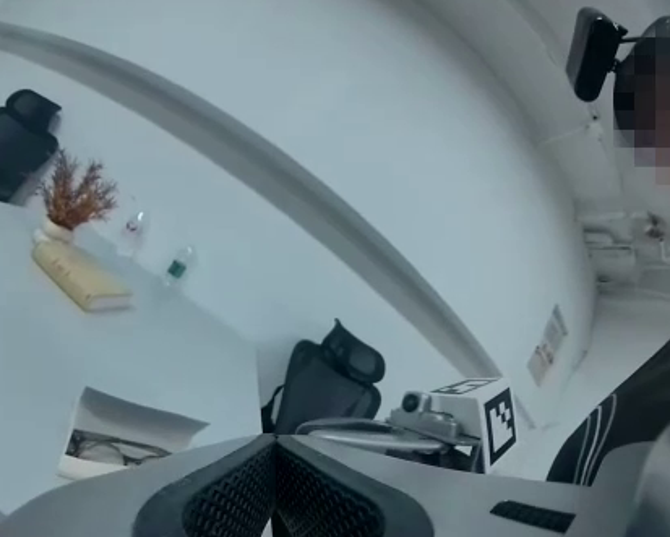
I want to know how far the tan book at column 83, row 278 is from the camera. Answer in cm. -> Approx. 33.4 cm.
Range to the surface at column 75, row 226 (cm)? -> Approx. 40.7 cm.
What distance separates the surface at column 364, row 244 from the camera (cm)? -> Approx. 121.7 cm.
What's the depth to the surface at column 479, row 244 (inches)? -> Approx. 51.3 in.
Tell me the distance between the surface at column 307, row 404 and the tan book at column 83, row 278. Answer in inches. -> Approx. 31.2 in.
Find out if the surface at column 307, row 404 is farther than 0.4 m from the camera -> Yes.
